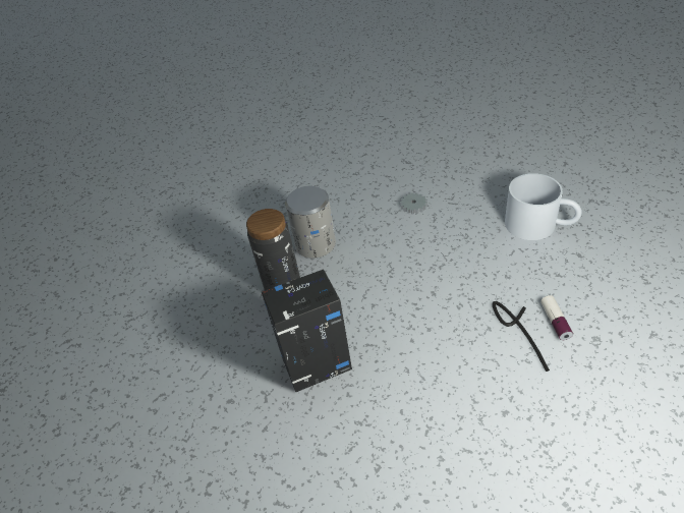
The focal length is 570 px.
Could you estimate how far the jar located at [272, 247] is from the camera in m? Number only.
Answer: 0.861
Does the camera see the battery located at [557, 318] from a shorter distance than the surface at [526, 197]?
Answer: Yes
the depth at the box located at [308, 329] in m? Number only.
Answer: 0.736
The battery located at [557, 318] is how far from the box located at [308, 329] in m? Number only.
Answer: 0.373
does the camera sit more than 0.8 m from the surface at [108, 67]
Answer: Yes
Is the surface at [436, 255] farther from the camera than the surface at [637, 466]?
Answer: Yes
